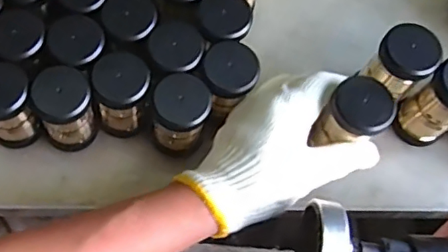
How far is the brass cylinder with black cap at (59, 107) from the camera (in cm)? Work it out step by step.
Edges: (63, 65), (63, 150)
True size ≈ 6.9 cm
Size in pixels = 150 - 65 = 85 px
Focal length ≈ 530 px
Distance = focal length · true size / size in pixels = 530 · 6.9 / 85 = 43.0 cm
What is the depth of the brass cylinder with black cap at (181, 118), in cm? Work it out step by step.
Edges: (182, 72), (181, 154)
True size ≈ 6.7 cm
Size in pixels = √((182 - 181)² + (154 - 72)²) = 82 px
Distance = focal length · true size / size in pixels = 530 · 6.7 / 82 = 43.3 cm
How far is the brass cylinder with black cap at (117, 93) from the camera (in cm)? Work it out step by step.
Edges: (120, 51), (120, 137)
True size ≈ 7.1 cm
Size in pixels = 137 - 51 = 86 px
Distance = focal length · true size / size in pixels = 530 · 7.1 / 86 = 43.8 cm
